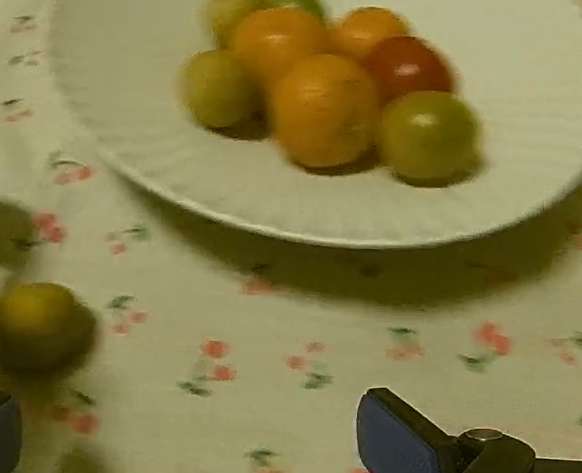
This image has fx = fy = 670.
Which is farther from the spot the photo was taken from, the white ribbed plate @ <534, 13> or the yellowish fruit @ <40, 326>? The white ribbed plate
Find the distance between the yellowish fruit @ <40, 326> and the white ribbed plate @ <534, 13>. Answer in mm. 226 millimeters
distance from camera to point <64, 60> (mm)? 221 millimeters
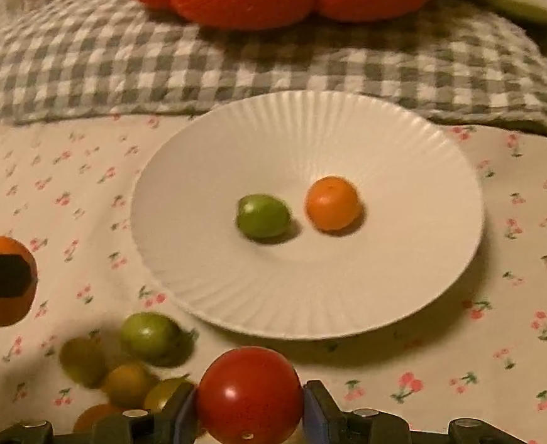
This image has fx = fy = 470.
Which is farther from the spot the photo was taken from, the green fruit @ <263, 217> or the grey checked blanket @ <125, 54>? The grey checked blanket
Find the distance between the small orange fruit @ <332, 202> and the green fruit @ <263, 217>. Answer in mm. 44 millimeters
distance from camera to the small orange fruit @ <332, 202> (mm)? 287 millimeters
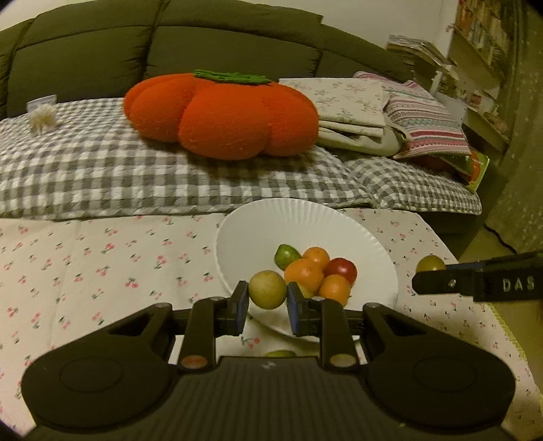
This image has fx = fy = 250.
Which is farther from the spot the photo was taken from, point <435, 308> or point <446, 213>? Point <446, 213>
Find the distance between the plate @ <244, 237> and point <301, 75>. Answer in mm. 731 millimeters
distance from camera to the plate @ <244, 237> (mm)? 291 millimeters
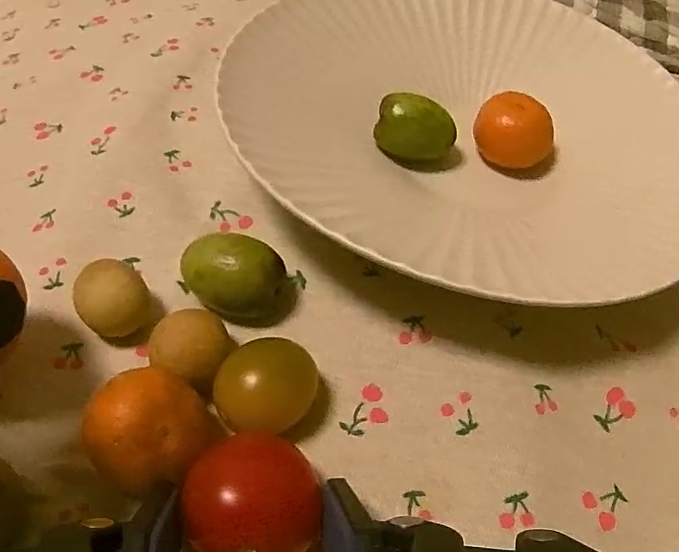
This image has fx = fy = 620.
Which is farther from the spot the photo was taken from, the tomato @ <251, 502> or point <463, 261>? Point <463, 261>
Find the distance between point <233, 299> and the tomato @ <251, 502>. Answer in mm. 88 millimeters
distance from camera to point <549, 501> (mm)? 175 millimeters
